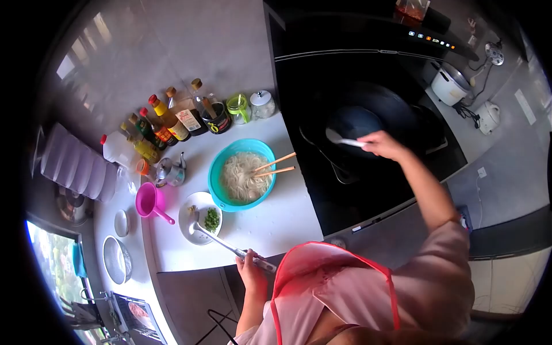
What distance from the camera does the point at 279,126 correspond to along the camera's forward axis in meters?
0.674

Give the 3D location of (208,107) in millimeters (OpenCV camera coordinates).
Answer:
(-287, -215, 521)

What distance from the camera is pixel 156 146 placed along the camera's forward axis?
610 millimetres

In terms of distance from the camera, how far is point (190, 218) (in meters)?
0.515

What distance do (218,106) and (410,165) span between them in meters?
0.639

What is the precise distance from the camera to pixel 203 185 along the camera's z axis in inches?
23.37

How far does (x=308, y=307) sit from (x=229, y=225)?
1.335 ft

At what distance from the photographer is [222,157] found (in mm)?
553

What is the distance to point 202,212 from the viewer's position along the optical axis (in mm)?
548

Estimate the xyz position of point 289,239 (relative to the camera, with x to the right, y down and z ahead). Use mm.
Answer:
(-14, 213, 524)

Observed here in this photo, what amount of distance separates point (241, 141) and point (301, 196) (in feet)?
0.892

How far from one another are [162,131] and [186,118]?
13.6 cm

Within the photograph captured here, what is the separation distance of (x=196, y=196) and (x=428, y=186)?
0.694 m

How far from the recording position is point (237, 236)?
531 millimetres

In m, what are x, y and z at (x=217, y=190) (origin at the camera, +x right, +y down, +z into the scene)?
(-0.234, 0.060, 0.507)

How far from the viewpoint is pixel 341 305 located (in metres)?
0.205

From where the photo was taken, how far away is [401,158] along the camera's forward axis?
372 millimetres
